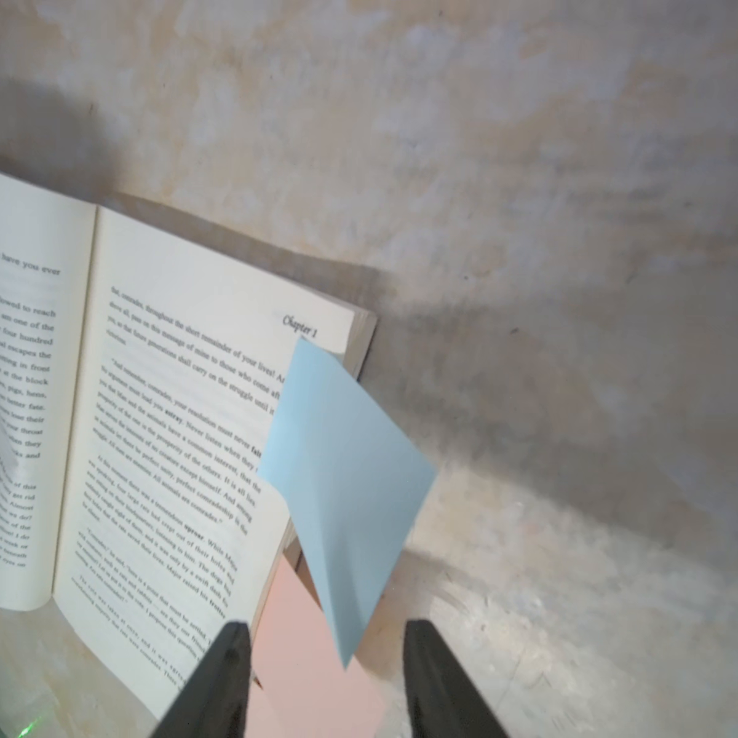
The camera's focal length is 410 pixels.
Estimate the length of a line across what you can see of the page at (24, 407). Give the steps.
Physical size ≈ 21.8 cm
Edge pixels: (2, 174), (44, 602)
Size in pixels = √((44 − 2)² + (602 − 174)²) = 430 px
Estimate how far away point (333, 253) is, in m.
0.141
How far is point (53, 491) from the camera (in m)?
0.224
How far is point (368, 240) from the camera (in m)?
0.135
